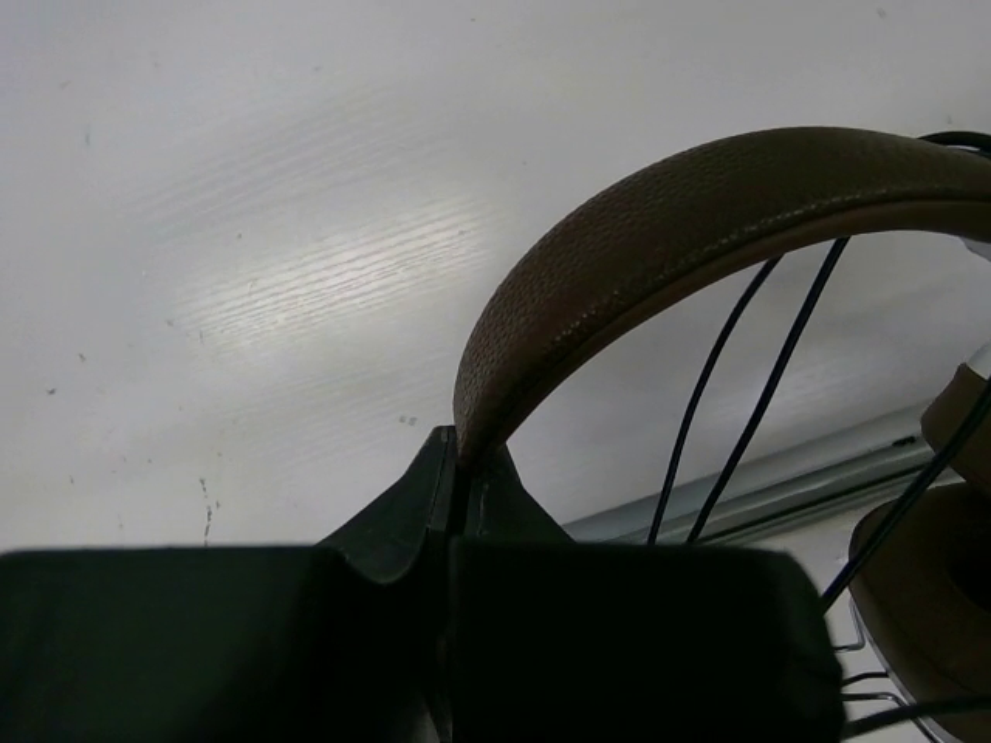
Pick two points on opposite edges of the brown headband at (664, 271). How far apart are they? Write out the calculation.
Real size: about 9.3 cm
Endpoints: (462, 359), (948, 148)
Size in the image = sqrt((948 - 462)^2 + (359 - 148)^2) = 530 px
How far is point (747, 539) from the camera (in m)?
0.333
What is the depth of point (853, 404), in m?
0.322
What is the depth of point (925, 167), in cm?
9.6
